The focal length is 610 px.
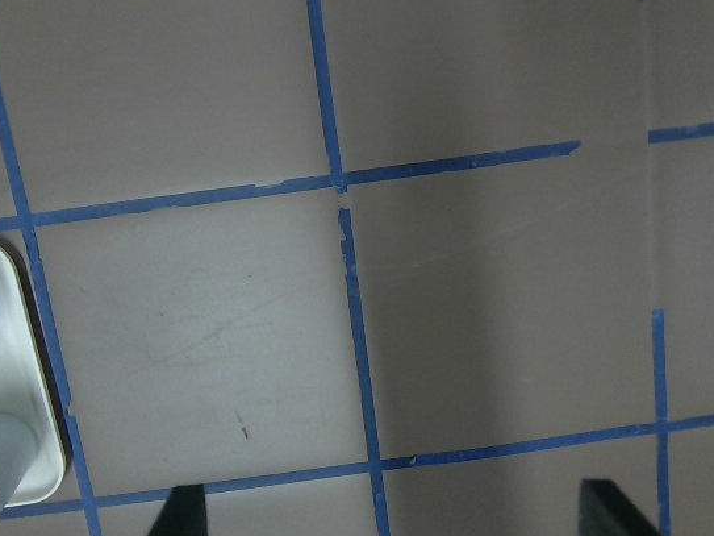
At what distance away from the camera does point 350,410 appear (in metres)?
0.504

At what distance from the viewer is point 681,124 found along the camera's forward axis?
0.471 meters

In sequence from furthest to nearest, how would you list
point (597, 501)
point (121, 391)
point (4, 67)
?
point (121, 391), point (4, 67), point (597, 501)

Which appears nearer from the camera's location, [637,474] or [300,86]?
[300,86]

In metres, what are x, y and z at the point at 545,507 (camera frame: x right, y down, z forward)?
(0.162, 0.207, 0.527)

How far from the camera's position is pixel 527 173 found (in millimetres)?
473

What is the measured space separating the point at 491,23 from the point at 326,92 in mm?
131

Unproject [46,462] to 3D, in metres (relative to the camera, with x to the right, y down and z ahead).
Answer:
(-0.258, 0.162, 0.498)

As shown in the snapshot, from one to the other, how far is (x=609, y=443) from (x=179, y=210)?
403 mm

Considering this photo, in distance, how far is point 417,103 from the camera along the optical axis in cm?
46.0

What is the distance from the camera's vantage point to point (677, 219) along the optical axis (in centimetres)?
48.5

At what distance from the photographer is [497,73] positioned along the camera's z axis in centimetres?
45.8

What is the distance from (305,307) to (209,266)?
0.082 meters

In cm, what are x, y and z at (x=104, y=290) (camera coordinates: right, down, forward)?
(-20.0, 1.8, 47.8)

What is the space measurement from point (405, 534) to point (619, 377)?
225 millimetres

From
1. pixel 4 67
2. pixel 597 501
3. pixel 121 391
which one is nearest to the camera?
pixel 597 501

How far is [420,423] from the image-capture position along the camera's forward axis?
508 millimetres

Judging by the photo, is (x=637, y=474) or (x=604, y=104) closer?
(x=604, y=104)

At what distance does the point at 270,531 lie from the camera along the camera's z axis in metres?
0.521

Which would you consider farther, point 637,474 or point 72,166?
point 637,474

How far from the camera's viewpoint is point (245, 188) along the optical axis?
467 mm

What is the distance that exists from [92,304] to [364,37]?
0.295 meters

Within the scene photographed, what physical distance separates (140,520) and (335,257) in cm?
28.4
